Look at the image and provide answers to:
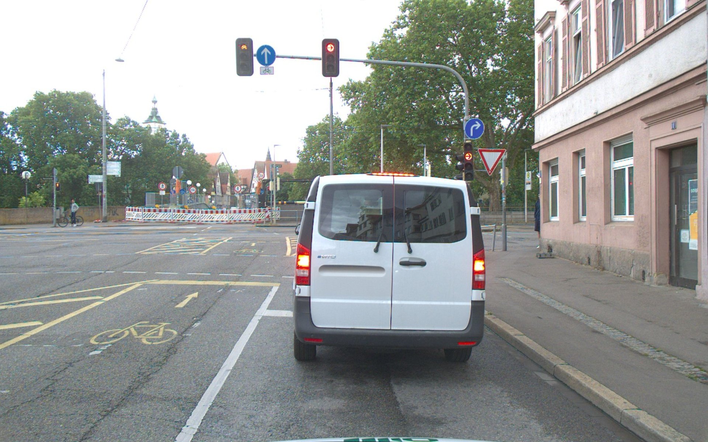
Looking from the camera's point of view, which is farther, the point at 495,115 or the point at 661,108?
the point at 495,115

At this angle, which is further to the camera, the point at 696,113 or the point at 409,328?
the point at 696,113

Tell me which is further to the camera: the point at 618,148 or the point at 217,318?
the point at 618,148

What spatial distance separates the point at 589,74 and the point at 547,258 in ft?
16.4

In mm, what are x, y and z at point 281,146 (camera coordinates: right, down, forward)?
(-5270, -4571, 40284)

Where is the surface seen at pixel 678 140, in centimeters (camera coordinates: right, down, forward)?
(571, -132, 1068)

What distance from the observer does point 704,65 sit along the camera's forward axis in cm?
959

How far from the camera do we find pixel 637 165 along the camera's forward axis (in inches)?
485

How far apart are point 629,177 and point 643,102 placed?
1863mm

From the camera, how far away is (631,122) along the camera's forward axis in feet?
41.3

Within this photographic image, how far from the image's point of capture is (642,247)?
12160 mm

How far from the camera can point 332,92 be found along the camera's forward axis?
45801mm

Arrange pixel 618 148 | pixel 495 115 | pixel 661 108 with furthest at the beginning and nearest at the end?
pixel 495 115, pixel 618 148, pixel 661 108

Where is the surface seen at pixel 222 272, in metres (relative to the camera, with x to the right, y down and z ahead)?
(-3.15, 1.20, 13.67)

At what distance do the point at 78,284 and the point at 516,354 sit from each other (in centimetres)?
857

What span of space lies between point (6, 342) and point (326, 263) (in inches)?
162

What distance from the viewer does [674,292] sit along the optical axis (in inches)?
414

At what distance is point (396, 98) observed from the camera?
149ft

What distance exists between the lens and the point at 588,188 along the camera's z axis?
15180 millimetres

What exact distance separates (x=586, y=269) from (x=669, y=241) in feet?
9.85

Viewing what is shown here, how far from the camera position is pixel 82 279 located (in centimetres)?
1201

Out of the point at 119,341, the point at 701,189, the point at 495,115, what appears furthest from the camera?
the point at 495,115

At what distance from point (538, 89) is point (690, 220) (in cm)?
942
